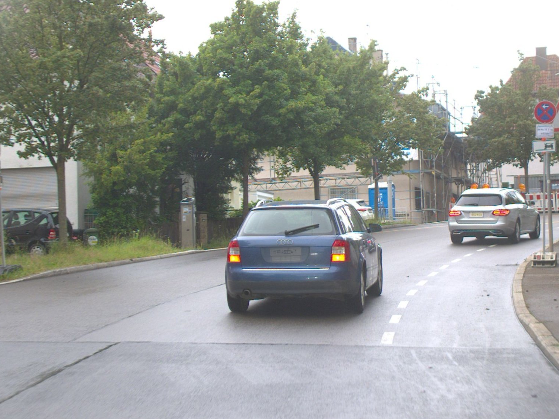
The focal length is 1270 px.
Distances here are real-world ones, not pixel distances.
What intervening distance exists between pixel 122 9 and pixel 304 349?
19.0 metres

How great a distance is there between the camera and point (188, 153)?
40.6 metres

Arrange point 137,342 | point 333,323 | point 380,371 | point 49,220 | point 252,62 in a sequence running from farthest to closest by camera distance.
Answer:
point 252,62, point 49,220, point 333,323, point 137,342, point 380,371

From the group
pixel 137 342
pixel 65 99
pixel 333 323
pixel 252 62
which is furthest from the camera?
pixel 252 62

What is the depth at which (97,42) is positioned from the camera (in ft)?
91.7

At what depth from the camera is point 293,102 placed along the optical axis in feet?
128

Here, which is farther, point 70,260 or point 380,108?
point 380,108

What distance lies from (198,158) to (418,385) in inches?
1249

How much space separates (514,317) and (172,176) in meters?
26.6

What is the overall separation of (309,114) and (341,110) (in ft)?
3.91

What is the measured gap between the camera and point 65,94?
28284 millimetres

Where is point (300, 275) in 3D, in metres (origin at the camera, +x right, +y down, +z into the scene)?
(0.25, 0.76, 14.76)

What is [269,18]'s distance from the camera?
3997 cm

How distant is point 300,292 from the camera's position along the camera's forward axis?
14881 millimetres

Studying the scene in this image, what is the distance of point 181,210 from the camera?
4352cm

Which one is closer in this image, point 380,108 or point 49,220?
point 49,220

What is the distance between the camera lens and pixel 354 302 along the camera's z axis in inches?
605

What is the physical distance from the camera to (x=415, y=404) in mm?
8914

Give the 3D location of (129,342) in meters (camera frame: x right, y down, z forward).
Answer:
(-1.50, 1.33, 12.63)

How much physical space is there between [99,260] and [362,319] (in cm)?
1321

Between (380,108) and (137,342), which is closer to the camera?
(137,342)

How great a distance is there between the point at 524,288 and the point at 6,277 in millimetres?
9992

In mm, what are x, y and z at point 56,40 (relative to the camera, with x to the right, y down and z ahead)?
(-5095, -3838, 28876)
